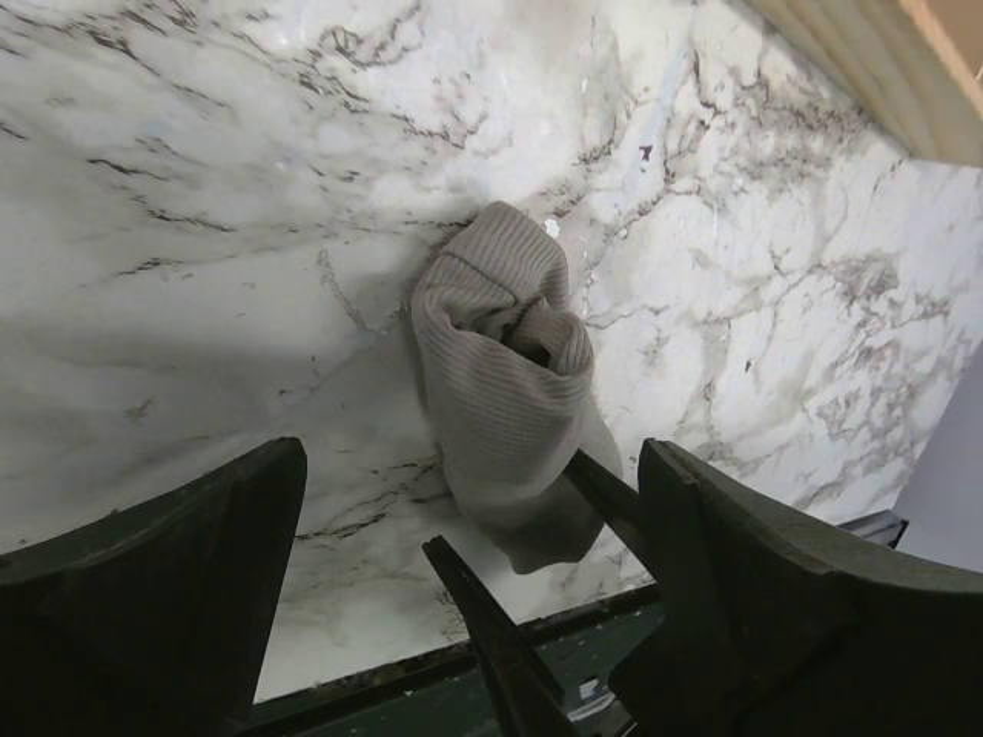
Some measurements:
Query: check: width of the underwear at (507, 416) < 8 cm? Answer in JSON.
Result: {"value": true}
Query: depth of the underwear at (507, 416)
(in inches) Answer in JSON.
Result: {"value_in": 6.0}
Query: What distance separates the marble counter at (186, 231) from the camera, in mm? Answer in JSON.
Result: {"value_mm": 132}
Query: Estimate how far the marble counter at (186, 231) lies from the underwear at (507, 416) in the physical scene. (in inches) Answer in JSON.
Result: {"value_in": 3.3}
